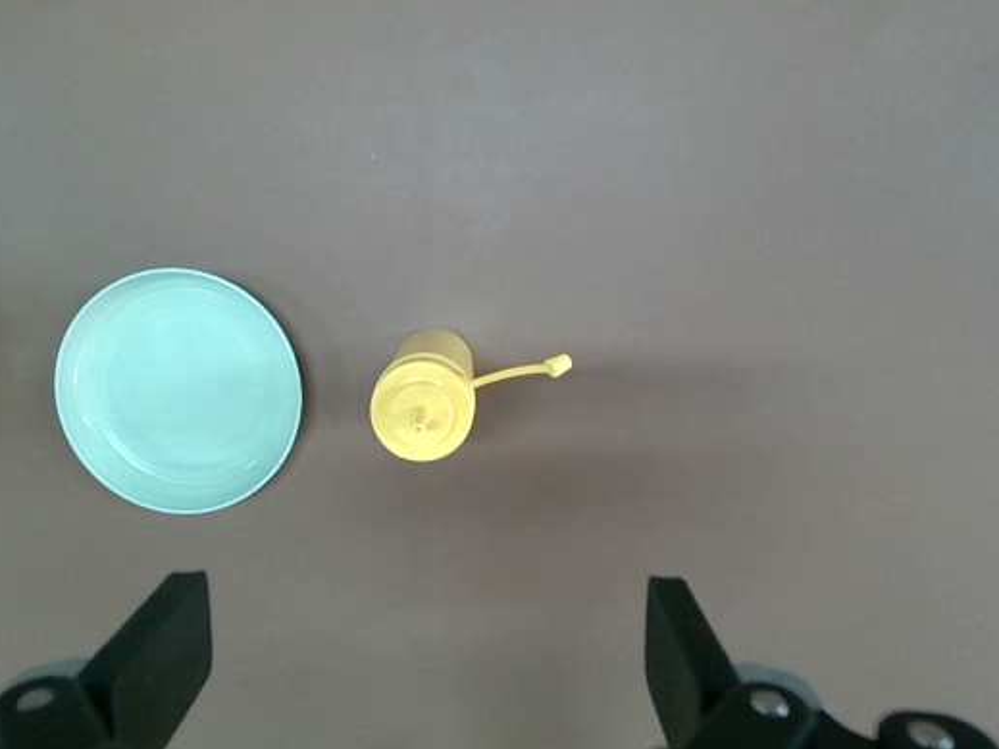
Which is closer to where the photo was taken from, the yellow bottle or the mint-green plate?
yellow bottle
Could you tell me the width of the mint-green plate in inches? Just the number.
7.7
